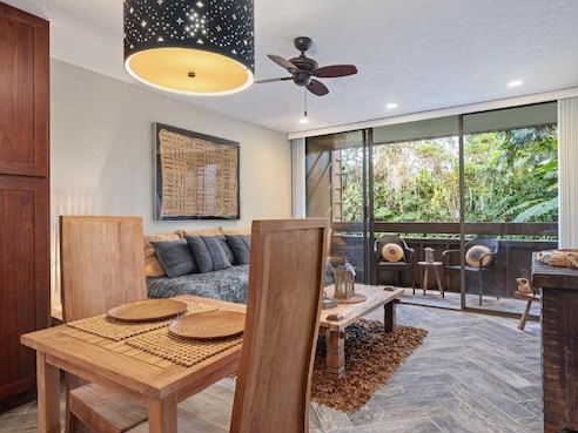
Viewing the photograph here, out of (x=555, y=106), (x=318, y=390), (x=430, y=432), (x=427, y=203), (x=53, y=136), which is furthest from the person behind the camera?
(x=427, y=203)

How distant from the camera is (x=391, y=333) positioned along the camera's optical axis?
3.44 m

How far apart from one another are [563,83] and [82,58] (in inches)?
179

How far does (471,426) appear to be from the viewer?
199 cm

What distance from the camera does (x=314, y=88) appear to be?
120 inches

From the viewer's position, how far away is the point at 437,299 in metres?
4.97

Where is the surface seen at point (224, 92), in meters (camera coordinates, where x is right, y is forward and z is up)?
(-0.31, 1.75, 0.60)

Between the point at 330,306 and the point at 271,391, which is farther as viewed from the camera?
the point at 330,306

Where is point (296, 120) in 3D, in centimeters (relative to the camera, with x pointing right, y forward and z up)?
(11, 505, 135)

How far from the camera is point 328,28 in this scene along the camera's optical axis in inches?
99.7

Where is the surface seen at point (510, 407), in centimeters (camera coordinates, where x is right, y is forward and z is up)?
(134, 216, -116)

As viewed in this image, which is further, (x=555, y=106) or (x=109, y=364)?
(x=555, y=106)

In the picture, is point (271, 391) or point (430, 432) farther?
point (430, 432)

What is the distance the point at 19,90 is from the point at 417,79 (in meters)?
3.22

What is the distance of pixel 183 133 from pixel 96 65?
1148 millimetres

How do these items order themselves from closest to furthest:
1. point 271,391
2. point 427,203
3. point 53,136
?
point 271,391
point 53,136
point 427,203

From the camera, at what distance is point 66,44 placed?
282cm

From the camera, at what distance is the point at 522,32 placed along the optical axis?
2555 mm

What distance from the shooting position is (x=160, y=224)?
4.00m

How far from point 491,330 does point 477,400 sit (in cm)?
160

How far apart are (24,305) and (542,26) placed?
3.97 metres

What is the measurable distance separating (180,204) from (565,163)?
4.21 meters

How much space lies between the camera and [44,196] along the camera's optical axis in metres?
2.47
